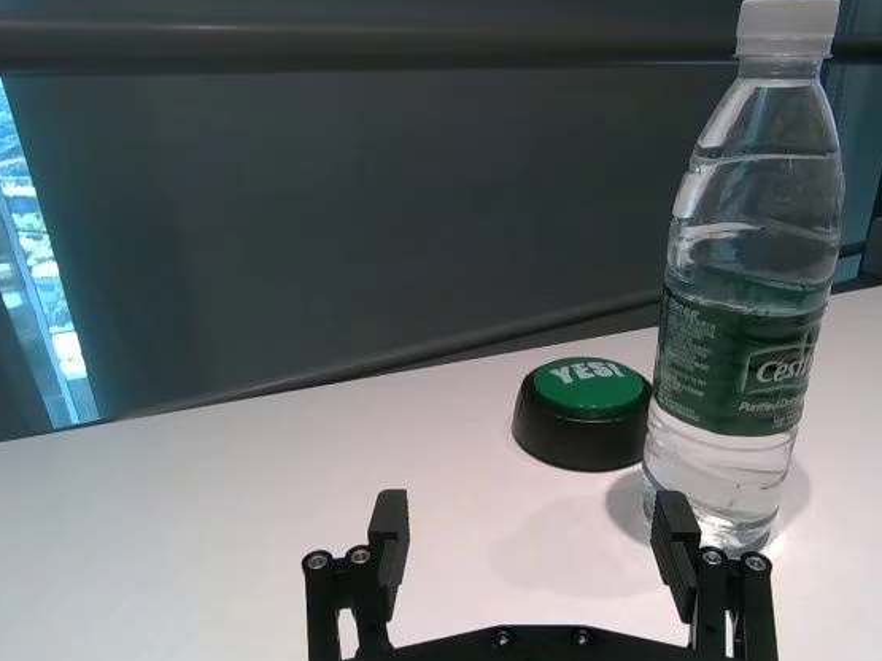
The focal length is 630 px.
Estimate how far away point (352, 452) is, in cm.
36.3
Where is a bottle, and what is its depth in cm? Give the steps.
Position in the image: (752, 251)
Edges: (668, 259), (830, 281)
Apparent size = sqrt((830 - 668)**2 + (281 - 259)**2) = 163 px
Actual size ~ 5.8 cm
Depth = focal length * actual size / apparent size = 630 * 5.8 / 163 = 22.4 cm
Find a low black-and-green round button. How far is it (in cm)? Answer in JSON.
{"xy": [584, 404], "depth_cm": 34.0}
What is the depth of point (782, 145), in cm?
21.3
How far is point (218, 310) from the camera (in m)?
0.820
